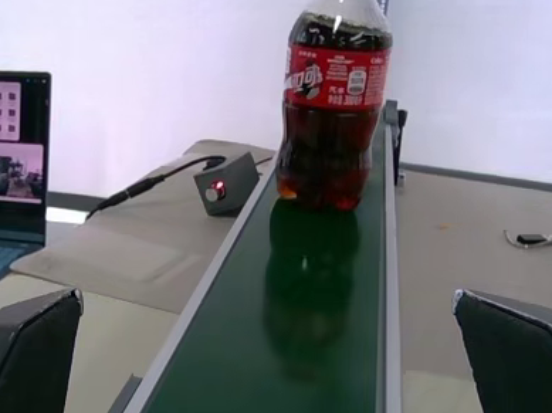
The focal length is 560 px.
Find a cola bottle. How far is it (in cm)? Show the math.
Position in the image: (339, 51)
Opposite edges: (286, 67), (385, 78)
Size in pixels = sqrt((385 - 286)^2 + (78 - 67)^2) = 100 px
Physical size: about 5.5 cm
Depth = focal length * physical size / size in pixels = 560 * 5.5 / 100 = 30.8 cm
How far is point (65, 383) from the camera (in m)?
0.098
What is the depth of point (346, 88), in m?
0.303
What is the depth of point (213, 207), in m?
0.523
